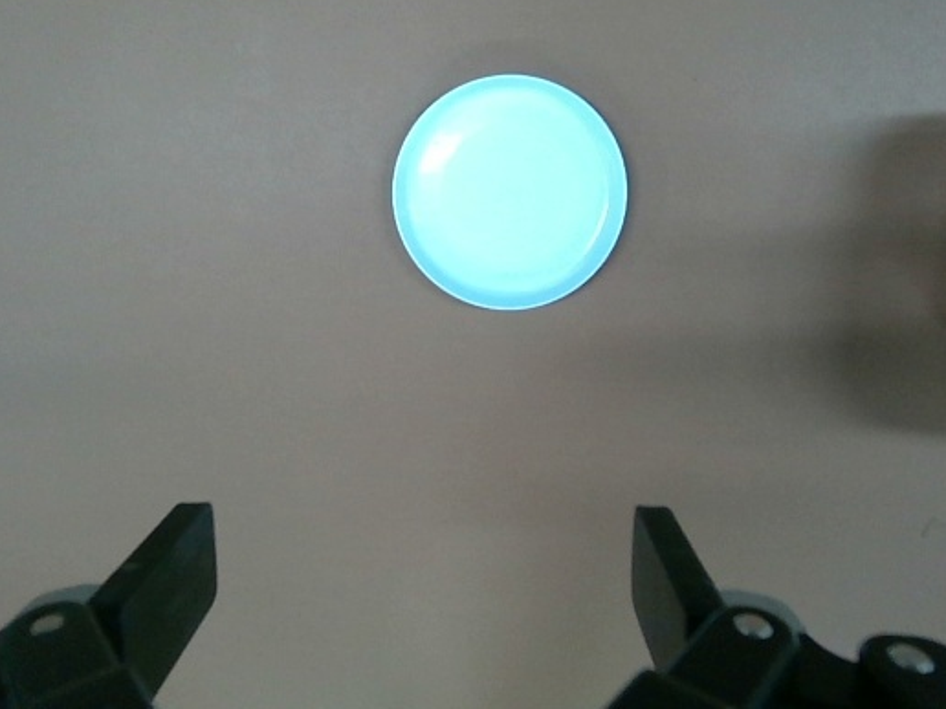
What is the remaining forward travel for the fingers to reach the blue plate at x=508, y=178? (Unit: inches) Just the number.
Answer: 16.4
Lateral shift needed to align the end effector with the blue plate at x=508, y=178? (Unit: inches) Just the number. Use signs: + is right.
Answer: 1.7
In the wrist cam, what up/down offset separates the end effector's pointing axis from the blue plate at x=508, y=178? (Unit: inches) Just the number. Use signs: + is up.
Answer: 4.1
